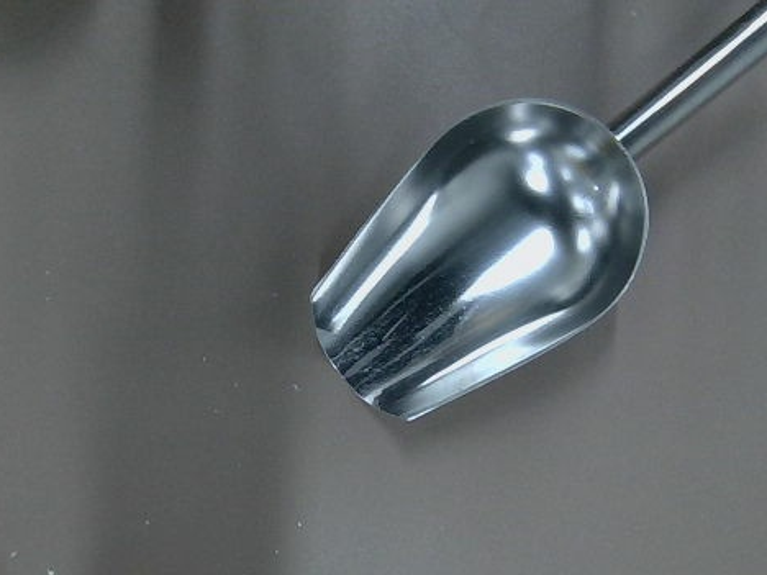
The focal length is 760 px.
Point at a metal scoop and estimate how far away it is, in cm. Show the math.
Pixel: (502, 246)
Opposite edges: (500, 104), (642, 246)
Span in the image = √((642 - 500)² + (246 - 104)²) = 201 px
Physical span ≈ 8.1 cm
Depth = focal length · physical span / span in the image = 760 · 8.1 / 201 = 30.6 cm
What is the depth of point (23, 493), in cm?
35.3
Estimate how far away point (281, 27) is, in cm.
34.6
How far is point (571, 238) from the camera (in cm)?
31.7
